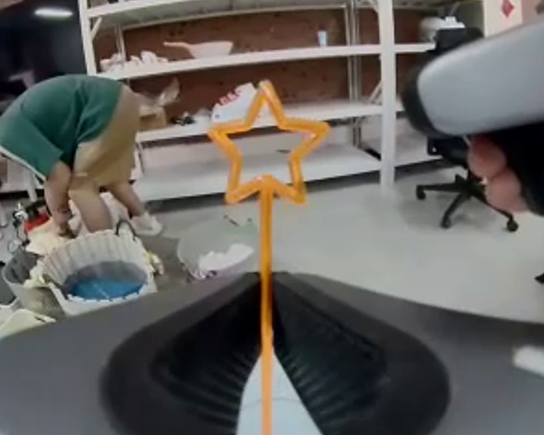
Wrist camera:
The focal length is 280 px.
How far back from the lens is pixel 49,60 in m? Answer in a sentence.
The camera is 1.49 metres from pixel 49,60.

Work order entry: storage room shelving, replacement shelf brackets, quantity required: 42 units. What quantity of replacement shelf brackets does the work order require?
The work order requires 42 units.

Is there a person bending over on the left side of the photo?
Yes, a person is bending over on the left side of the photo.

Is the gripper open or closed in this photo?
The gripper is closed around a thin orange stick.

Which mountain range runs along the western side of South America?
The Andes run along the western side of South America.

Please determine how far apart the star at 267,145 and the person at 76,141 are. Report lengths in m. Tell me briefly.
Roughly 1.63 metres in a straight line.

What depth would a depth sensor at the camera report for the person at 76,141 in m? Tell me briefly.
About 1.03 metres from the camera.

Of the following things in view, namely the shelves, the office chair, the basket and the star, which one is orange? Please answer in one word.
Star

